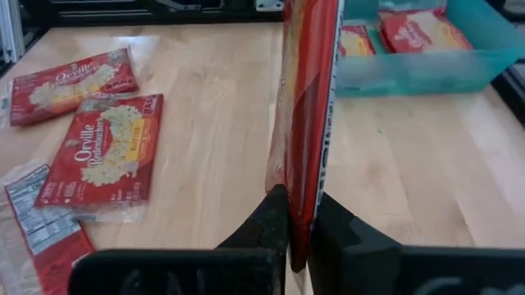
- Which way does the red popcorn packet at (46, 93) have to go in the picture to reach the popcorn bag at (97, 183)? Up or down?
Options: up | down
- down
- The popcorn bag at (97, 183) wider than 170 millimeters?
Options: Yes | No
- No
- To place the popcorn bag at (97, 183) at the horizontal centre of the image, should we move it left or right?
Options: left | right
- right
